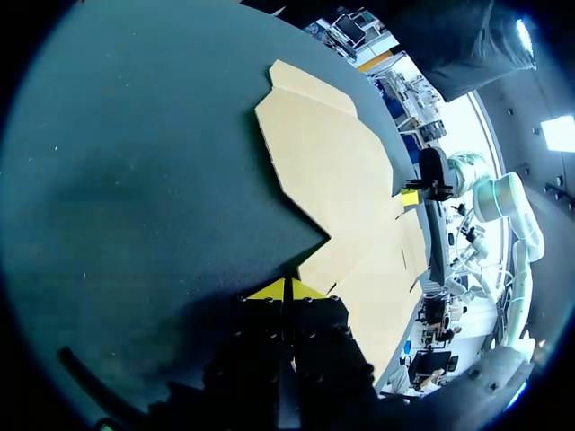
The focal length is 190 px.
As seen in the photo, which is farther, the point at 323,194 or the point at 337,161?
the point at 337,161

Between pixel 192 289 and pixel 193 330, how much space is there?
0.021 metres

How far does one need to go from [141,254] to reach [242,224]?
0.179ft

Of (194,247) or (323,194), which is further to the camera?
(323,194)

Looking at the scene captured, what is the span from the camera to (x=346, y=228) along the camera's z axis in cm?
15.9

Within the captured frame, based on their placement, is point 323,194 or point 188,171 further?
point 323,194

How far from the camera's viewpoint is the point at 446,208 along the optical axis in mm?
3165

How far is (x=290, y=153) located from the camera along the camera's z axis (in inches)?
5.14

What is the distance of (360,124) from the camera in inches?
10.17

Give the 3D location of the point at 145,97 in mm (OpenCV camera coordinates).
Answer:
(-83, -65, 70)

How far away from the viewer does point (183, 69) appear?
0.089 meters

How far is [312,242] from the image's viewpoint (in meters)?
0.130

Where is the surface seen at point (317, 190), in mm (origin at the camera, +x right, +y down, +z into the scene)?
(22, -15, 143)

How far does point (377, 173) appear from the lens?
245mm

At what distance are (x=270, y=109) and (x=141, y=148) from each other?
97 mm

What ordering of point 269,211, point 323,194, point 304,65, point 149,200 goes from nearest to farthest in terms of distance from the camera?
point 149,200
point 269,211
point 323,194
point 304,65

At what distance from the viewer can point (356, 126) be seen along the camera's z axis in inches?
9.43

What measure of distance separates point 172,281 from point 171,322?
2.0 cm

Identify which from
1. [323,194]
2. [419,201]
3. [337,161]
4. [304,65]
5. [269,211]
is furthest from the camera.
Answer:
[419,201]

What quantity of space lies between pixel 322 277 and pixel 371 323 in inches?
3.98

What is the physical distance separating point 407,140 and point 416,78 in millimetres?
1733

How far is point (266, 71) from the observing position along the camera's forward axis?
0.145 metres

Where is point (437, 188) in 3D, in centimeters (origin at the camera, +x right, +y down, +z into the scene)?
(28.5, -4.4, 27.9)
